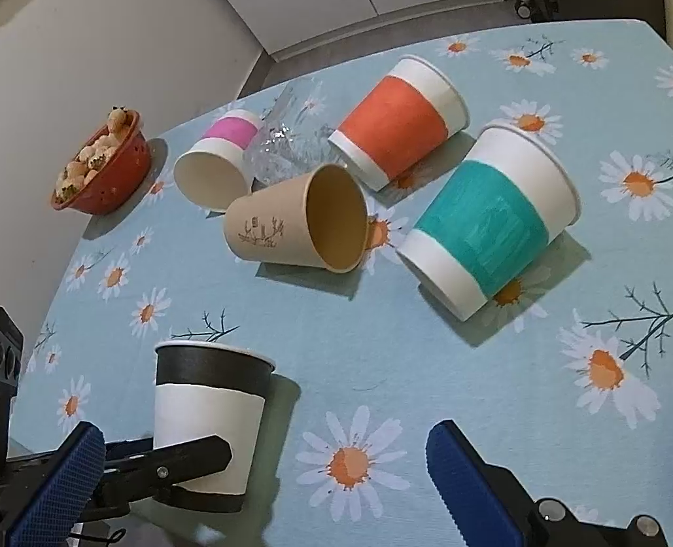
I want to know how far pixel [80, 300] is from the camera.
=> Approx. 42.7 centimetres
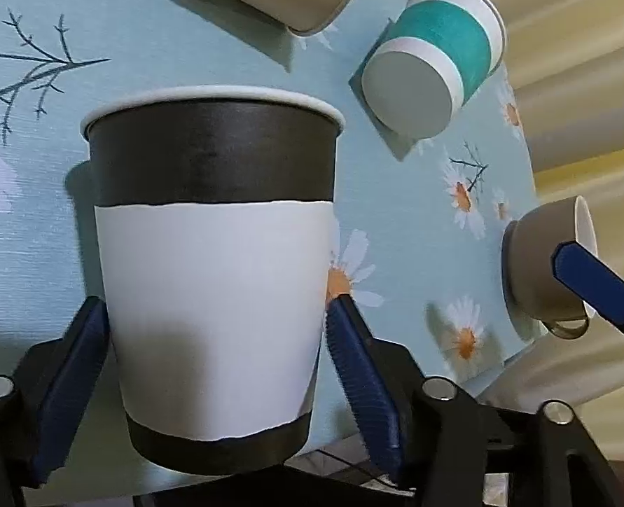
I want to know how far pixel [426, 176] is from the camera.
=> Approx. 26.7 centimetres
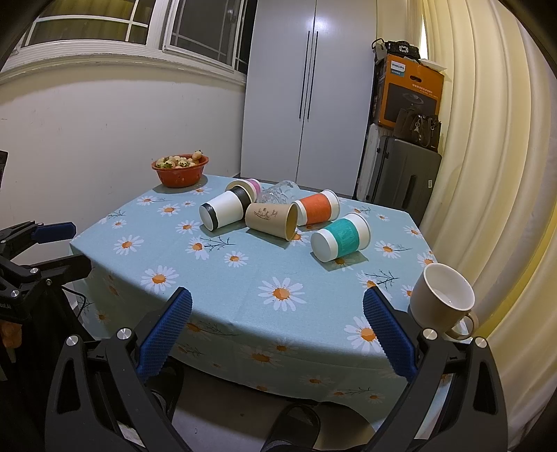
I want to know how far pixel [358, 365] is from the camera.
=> Approx. 22.1 centimetres
